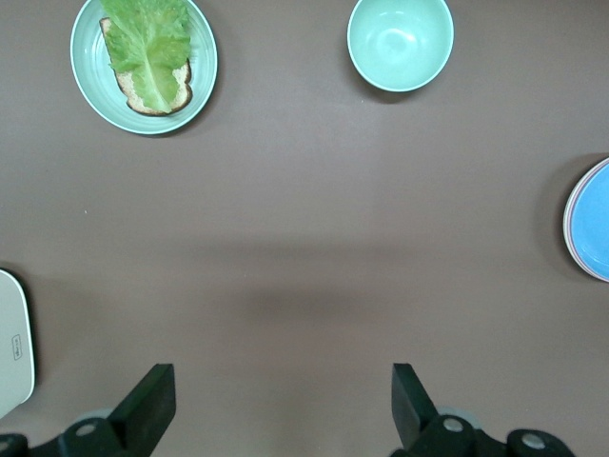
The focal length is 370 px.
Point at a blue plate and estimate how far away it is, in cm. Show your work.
Position in the image: (586, 213)
Edge pixels: (586, 173), (586, 271)
Apparent span = 271 - 173 = 98 px
Actual span ≈ 14.5 cm
Depth = focal length · actual span / apparent span = 370 · 14.5 / 98 = 54.7 cm
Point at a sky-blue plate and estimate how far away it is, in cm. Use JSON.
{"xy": [93, 75], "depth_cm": 51.5}
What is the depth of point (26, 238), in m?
0.57
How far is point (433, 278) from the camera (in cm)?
57.1
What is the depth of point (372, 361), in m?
0.59
